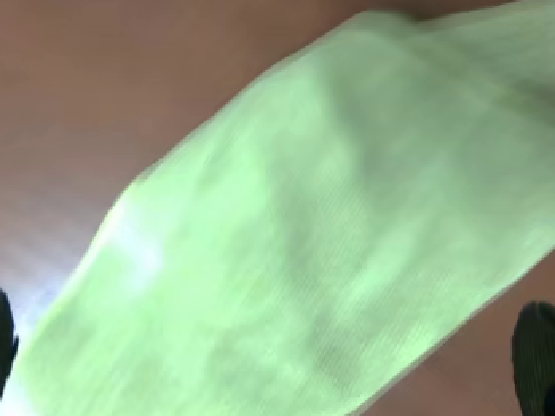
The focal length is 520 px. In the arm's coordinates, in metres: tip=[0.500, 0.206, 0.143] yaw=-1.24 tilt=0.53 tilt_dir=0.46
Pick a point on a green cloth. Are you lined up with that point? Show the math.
Green cloth: at (383, 182)
Where the gripper would land: (284, 249)
Offset right in the picture ≈ 0.046 m
Offset up in the picture ≈ 0.032 m
Picture right, in the arm's axes = (cos(yaw), sin(yaw)) = (cos(-1.24), sin(-1.24)) = (0.325, -0.946)
Picture up, in the arm's axes = (-sin(yaw), cos(yaw)) = (0.946, 0.325)
Move = offset right × picture right + offset up × picture up = 0.046 × (0.325, -0.946) + 0.032 × (0.946, 0.325) = (0.045, -0.033) m
Target = tip + move = (0.500, 0.206) + (0.045, -0.033) = (0.545, 0.173) m
Distance to move = √(0.045² + (-0.033)²) = 0.056 m
Lined up (within 0.02 m)? 0.056 ≥ 0.02, so no
